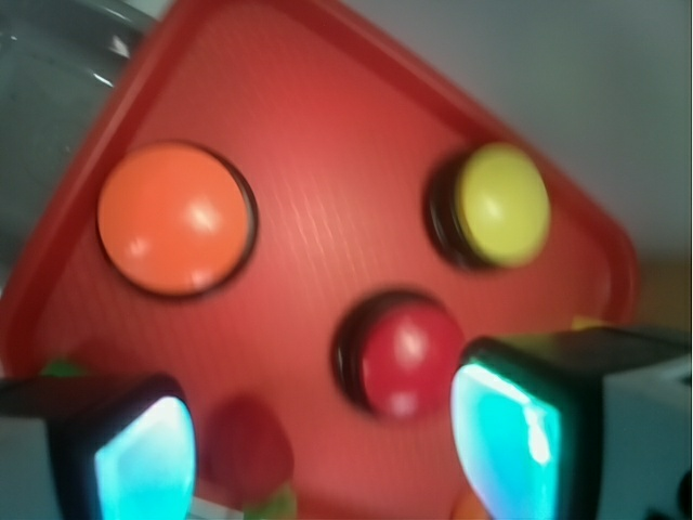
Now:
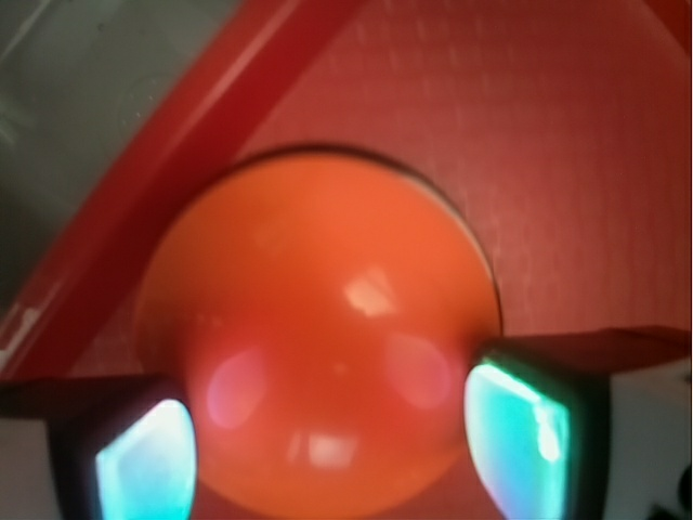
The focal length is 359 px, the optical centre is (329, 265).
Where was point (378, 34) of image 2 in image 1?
[188, 80]
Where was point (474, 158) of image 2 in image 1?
[246, 133]
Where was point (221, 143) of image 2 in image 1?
[121, 143]
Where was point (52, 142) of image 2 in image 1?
[21, 158]
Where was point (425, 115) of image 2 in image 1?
[218, 116]
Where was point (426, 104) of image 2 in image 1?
[218, 111]
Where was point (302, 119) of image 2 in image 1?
[159, 126]
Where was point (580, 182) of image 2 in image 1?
[299, 136]
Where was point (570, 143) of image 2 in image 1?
[290, 118]
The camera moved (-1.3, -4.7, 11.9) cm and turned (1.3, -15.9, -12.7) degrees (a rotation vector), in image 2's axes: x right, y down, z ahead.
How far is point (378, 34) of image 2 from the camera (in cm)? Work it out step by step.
In image 1: (188, 80)
Lens distortion: too large to triangulate
Depth ≈ 9.8 cm
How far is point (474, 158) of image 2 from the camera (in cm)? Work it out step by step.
In image 1: (246, 133)
Lens distortion: small
Corrected for the turn = (246, 133) rotated by (-1.3, 15.9, 12.7) degrees = (376, 140)
Parallax in x = 376 - 474 = -98 px
Pixels from centre = 376 - 329 = 47 px
Depth = (focal length · move right - pixels from centre · move ahead) / parallax = (359 · (-1.3) - 47 · 11.9) / (-98) = (-466.7 - 559.3) / (-98) = -1026 / (-98) = 10.5 cm
